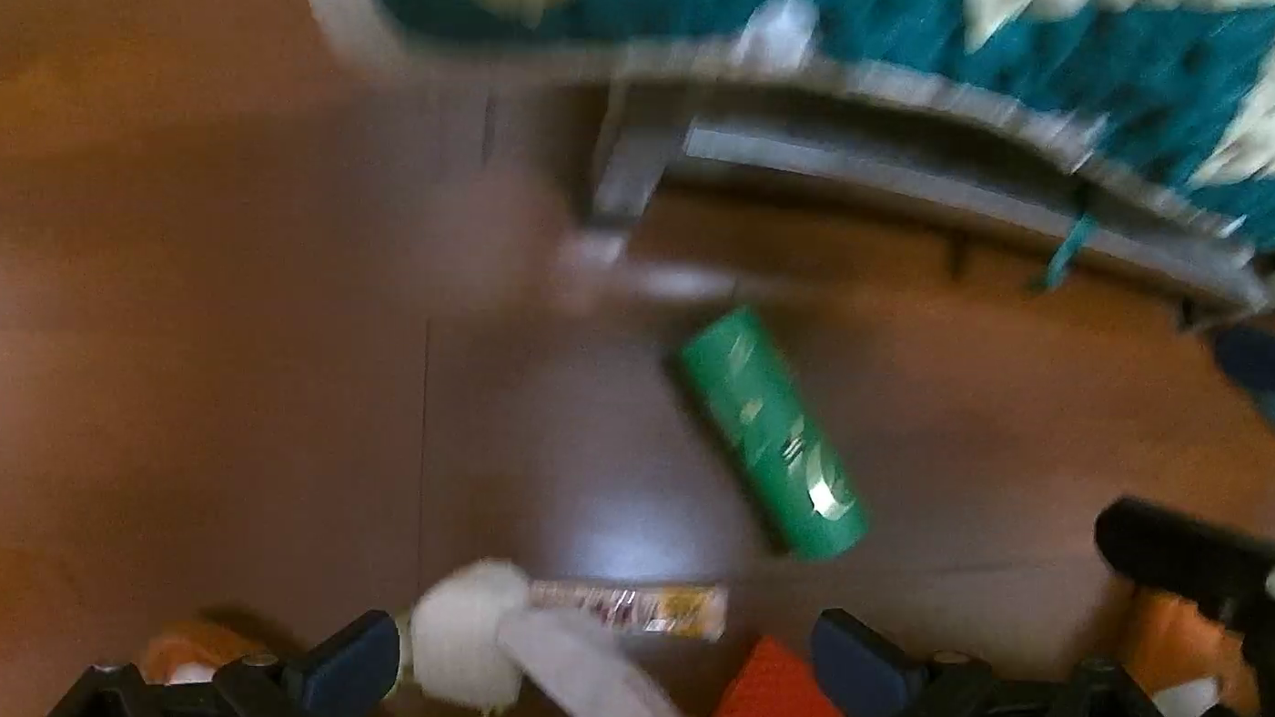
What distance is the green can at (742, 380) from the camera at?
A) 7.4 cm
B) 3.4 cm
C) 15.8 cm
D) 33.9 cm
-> D)
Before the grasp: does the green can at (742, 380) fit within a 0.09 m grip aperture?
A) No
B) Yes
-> B)
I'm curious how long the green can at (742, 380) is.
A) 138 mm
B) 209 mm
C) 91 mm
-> A)
